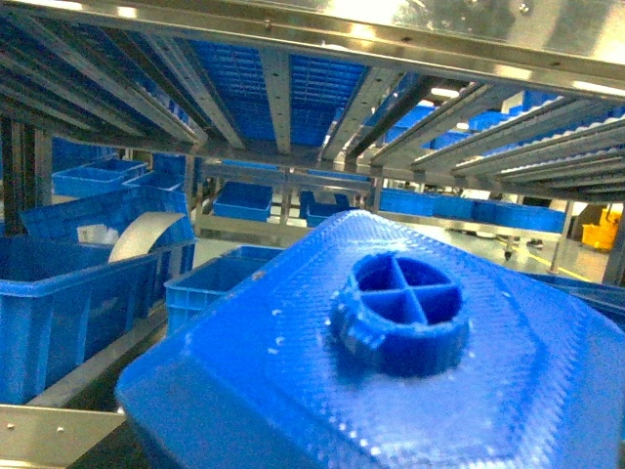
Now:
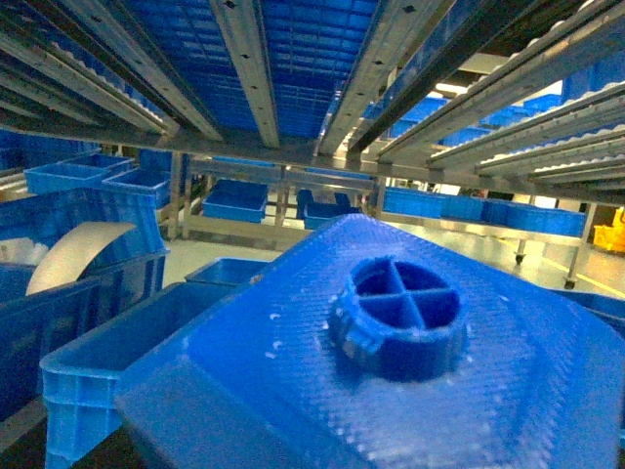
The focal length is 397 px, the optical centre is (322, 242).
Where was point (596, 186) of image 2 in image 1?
[550, 184]
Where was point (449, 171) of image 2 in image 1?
[430, 173]
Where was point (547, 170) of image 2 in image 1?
[513, 170]
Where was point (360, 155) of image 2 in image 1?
[357, 160]
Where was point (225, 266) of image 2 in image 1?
[244, 252]
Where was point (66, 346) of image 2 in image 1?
[170, 281]
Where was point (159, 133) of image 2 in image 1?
[191, 142]
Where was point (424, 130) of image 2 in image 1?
[404, 141]
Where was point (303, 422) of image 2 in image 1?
on the gripper
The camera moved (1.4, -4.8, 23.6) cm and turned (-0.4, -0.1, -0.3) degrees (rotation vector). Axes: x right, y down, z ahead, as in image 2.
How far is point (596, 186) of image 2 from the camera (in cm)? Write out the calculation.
Same point in image 1: (550, 184)
Lens distortion: small
Corrected for the turn = (550, 184) rotated by (0.4, 0.1, 0.3) degrees = (551, 182)
Shift in x = 551 - 596 = -45 px
Pixels from centre = 551 - 322 = 229 px
Depth = (focal length · move right - pixels from centre · move ahead) / shift = (397 · 1.4 - 229 · 23.6) / (-45) = (555.8 - 5404.4) / (-45) = -4848.6 / (-45) = 107.7 cm
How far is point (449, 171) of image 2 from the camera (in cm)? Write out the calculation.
Same point in image 1: (430, 173)
Lens distortion: small
Corrected for the turn = (430, 173) rotated by (0.4, 0.1, 0.3) degrees = (431, 171)
Shift in x = 431 - 449 = -18 px
Pixels from centre = 431 - 322 = 109 px
Depth = (focal length · move right - pixels from centre · move ahead) / shift = (397 · 1.4 - 109 · 23.6) / (-18) = (555.8 - 2572.4) / (-18) = -2016.6 / (-18) = 112.0 cm
